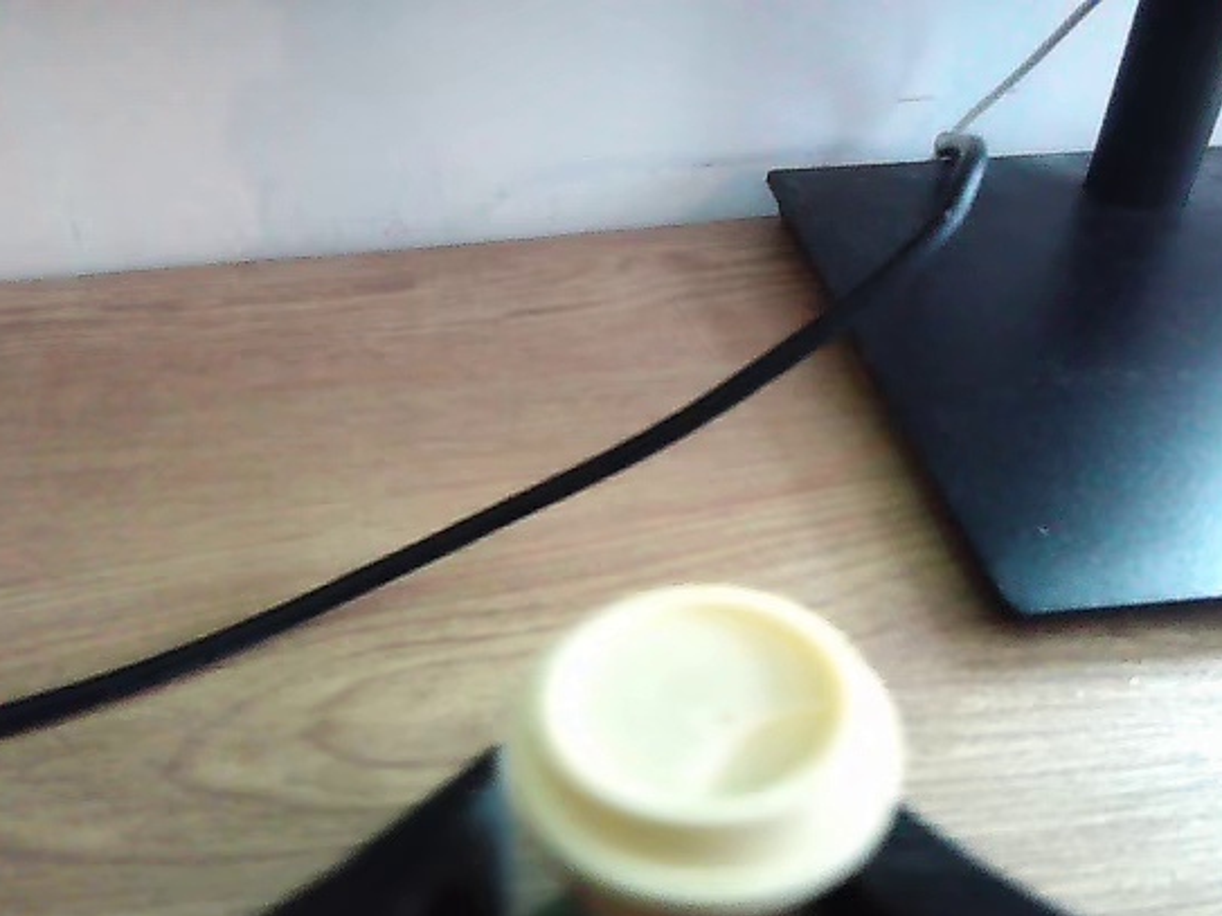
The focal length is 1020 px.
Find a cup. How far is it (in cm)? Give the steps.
Position in the image: (703, 752)
Opposite edges: (538, 680), (827, 888)
Size in the image = √((827 - 538)² + (888 - 680)²) = 356 px
Actual size ≈ 3.1 cm
Distance = focal length × actual size / size in the image = 1020 × 3.1 / 356 = 8.9 cm
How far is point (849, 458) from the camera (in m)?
0.196
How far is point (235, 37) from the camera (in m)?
0.236
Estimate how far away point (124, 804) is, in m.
0.138
